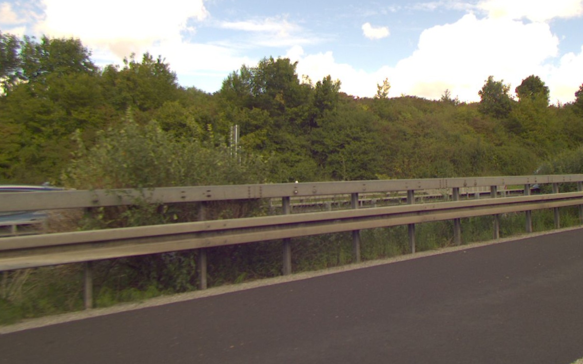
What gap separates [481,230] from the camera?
33.5 feet

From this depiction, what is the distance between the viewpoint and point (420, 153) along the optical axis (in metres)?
50.9

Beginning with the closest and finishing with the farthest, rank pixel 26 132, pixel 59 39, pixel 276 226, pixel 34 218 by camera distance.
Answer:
pixel 276 226, pixel 34 218, pixel 26 132, pixel 59 39

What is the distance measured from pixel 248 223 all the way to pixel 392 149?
4485cm

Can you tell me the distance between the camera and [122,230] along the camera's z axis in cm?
573

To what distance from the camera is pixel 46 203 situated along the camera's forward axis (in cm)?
553

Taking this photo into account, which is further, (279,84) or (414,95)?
(414,95)

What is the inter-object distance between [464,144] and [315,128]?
16396 mm

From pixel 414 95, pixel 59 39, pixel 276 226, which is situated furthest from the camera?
pixel 414 95

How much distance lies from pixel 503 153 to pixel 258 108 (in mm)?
29333

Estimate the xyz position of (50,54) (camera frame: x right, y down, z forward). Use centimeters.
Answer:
(-1952, -1013, 4324)

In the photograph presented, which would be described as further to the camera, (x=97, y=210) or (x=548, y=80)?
(x=548, y=80)

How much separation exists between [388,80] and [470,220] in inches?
1857

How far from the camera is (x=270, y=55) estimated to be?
47.7m

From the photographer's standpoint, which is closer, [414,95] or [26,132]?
[26,132]

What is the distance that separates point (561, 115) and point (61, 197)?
7913 centimetres

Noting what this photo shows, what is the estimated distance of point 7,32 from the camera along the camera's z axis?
143ft

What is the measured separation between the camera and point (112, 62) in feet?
152

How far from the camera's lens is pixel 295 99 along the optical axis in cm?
4770

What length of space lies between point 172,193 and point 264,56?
43.2 metres

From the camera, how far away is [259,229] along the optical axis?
6730mm

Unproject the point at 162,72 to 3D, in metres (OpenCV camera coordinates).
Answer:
(-11.22, -9.40, 45.81)

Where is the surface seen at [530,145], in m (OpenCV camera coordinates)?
(27.67, -3.99, 56.52)
